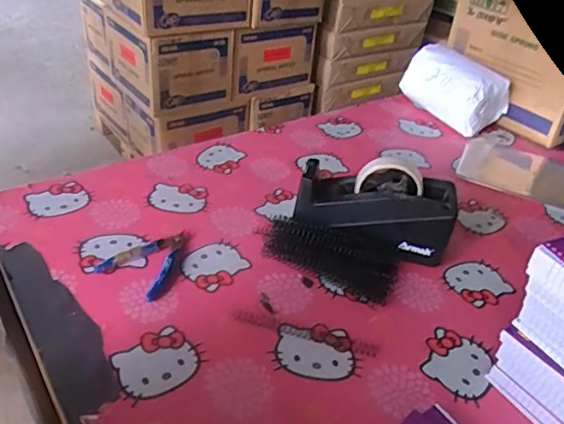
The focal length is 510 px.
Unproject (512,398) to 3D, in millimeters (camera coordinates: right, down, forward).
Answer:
(232, 188, 516)

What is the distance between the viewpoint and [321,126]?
0.99m

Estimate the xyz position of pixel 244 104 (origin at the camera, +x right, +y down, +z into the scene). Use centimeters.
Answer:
(-16.8, -48.4, 230.9)

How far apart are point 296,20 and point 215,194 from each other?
5.447 ft

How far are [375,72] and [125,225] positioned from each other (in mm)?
2278

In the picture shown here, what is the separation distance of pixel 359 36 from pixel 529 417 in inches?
90.93

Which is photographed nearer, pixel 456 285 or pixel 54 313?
pixel 54 313

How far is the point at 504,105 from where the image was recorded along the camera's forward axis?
3.336 feet

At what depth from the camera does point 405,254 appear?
2.187 feet

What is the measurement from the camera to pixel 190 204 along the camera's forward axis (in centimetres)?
74.0

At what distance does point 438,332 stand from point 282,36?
6.195 feet

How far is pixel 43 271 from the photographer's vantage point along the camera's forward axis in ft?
1.95

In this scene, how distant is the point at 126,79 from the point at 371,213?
1.81 meters

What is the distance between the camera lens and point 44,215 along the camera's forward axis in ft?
2.24

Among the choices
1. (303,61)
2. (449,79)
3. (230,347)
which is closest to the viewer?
(230,347)

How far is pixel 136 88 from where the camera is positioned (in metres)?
2.19

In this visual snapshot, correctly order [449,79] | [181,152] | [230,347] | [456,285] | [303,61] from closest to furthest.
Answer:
[230,347] < [456,285] < [181,152] < [449,79] < [303,61]

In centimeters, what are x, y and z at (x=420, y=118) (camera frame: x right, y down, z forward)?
(29.0, -19.6, 107.1)

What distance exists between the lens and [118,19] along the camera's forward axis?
7.266 ft

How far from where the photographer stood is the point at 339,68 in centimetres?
259.4

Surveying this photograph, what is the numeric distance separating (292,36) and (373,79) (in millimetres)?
656

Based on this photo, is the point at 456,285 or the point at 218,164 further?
the point at 218,164

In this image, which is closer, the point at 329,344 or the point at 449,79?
the point at 329,344
